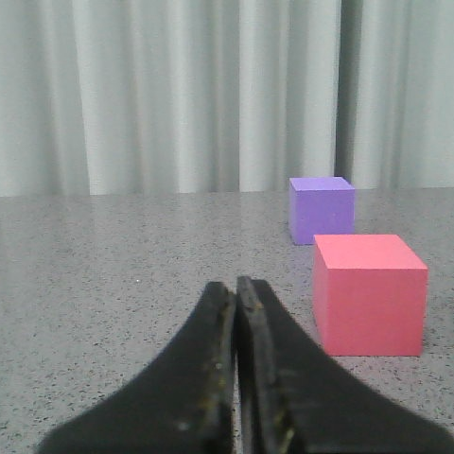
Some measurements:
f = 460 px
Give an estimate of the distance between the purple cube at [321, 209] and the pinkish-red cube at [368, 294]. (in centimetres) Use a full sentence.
The segment joining the purple cube at [321, 209] and the pinkish-red cube at [368, 294] has a length of 20.1 centimetres.

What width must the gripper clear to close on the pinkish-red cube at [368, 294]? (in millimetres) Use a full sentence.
The pinkish-red cube at [368, 294] measures 76 millimetres across.

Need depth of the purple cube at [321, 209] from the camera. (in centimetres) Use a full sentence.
From the lens, the purple cube at [321, 209] is about 47.9 centimetres away.

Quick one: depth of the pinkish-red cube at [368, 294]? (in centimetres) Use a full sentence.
From where the picture was taken, the pinkish-red cube at [368, 294] is about 28.5 centimetres away.

